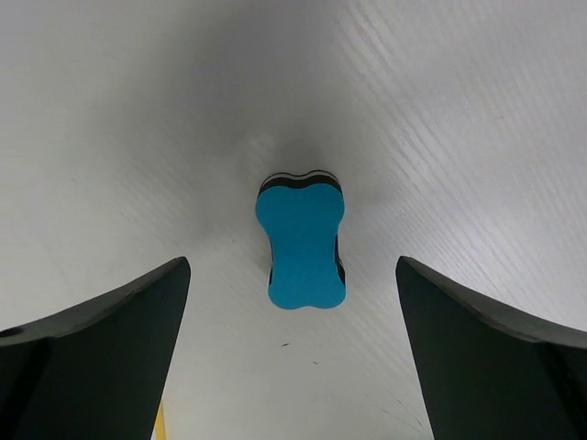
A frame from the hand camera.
Could you check if the spot at pixel <279, 48> is closer to the camera than 7.4 cm? Reply YES or NO.
NO

At what distance from the camera does the spot at pixel <83, 123> appear? (Unit: centimetres)
16.4 cm

What depth would a depth sensor at the camera report for the spot at pixel <326, 148>? (Unit: centimetres)
16.3 cm

I'm checking: the spot at pixel <410, 140> further than 9 cm from the camera? Reply YES or NO.
YES

What's the distance to the spot at pixel <415, 16> from the camera position? (Unit: centimetres)
13.7 cm

Check whether the distance from the camera to the spot at pixel <23, 316> is below 10 cm. Reply YES or NO.
NO

For the log: distance between the spot at pixel <23, 316> and the spot at pixel <326, 148>? (Unit: centimetres)
21.9 cm

depth of the spot at pixel <574, 309>
(Unit: centimetres)
20.3 cm

